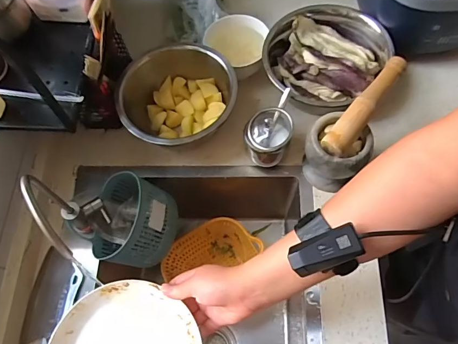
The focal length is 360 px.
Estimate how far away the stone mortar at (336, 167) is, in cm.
60.9
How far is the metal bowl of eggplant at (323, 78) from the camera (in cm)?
68.8
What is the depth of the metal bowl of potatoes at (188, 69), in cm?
67.2
